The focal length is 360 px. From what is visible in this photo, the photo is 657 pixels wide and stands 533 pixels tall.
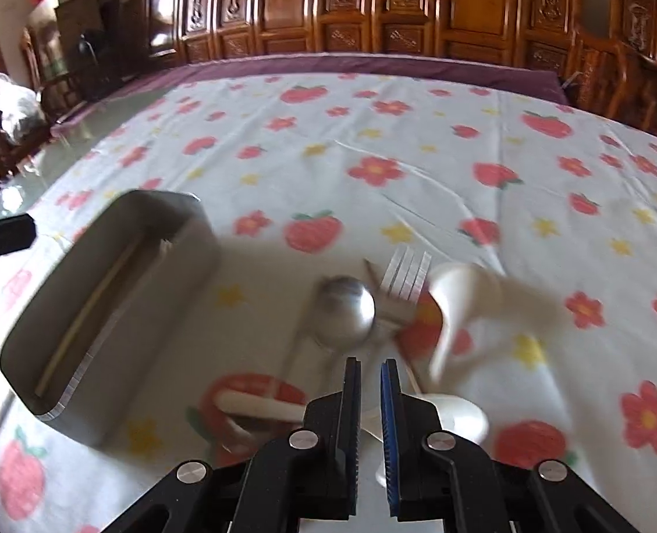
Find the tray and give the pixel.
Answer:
(50, 344)

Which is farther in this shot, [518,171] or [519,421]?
[518,171]

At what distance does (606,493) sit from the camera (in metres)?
0.130

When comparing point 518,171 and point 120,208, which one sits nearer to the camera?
point 120,208

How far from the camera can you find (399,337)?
22.8 cm

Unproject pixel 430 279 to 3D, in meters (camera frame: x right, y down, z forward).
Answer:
(0.074, 0.009, 0.253)

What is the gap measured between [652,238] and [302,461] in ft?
1.278

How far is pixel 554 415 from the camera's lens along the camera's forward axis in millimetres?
173

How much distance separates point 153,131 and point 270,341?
0.504 meters

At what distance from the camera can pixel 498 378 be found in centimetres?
19.8

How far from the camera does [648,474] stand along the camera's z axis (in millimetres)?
126

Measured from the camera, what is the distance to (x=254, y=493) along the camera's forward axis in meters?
0.061

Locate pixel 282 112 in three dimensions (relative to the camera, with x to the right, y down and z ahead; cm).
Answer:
(-7.3, -23.0, 49.9)

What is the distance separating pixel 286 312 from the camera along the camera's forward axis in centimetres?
25.4

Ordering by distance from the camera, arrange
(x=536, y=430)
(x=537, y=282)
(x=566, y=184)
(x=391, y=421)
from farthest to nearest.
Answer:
(x=566, y=184) → (x=537, y=282) → (x=536, y=430) → (x=391, y=421)

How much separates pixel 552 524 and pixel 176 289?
260 mm

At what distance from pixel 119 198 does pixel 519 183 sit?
1.310ft

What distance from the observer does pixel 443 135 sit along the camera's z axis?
40.5 centimetres
